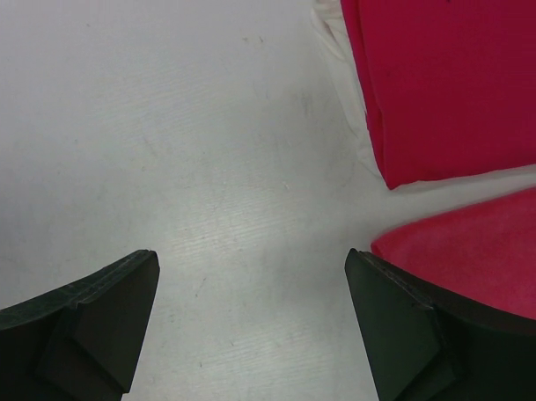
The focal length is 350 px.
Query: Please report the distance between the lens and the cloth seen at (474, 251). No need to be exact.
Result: 12 inches
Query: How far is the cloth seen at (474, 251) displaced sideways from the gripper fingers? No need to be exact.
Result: right by 8 inches
